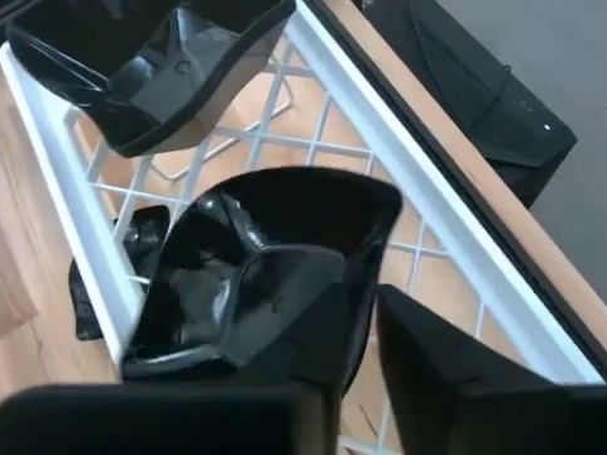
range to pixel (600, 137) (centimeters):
97.5
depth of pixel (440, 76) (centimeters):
64.1
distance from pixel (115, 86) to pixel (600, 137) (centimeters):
114.7
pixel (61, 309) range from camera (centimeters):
33.2
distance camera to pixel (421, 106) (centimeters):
30.4
